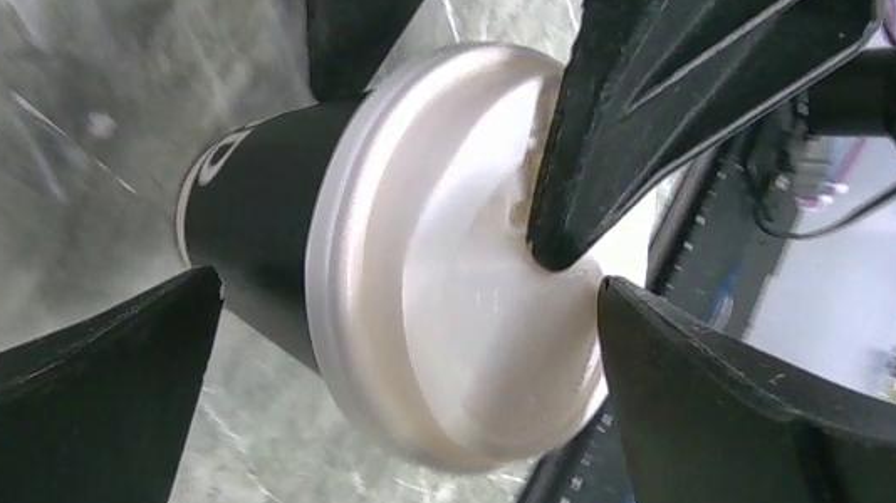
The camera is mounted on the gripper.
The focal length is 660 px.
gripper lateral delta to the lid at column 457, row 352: Right by 0.01 m
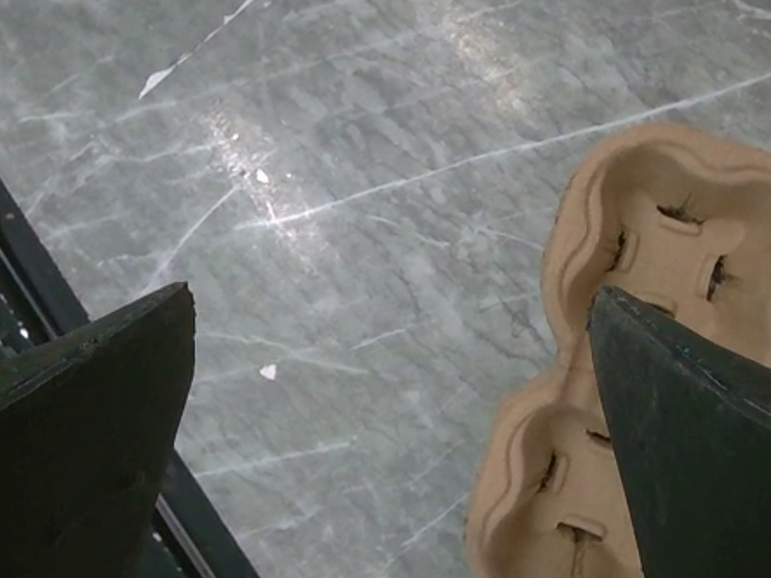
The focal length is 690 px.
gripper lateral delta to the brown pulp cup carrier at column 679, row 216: Right by 0.12 m
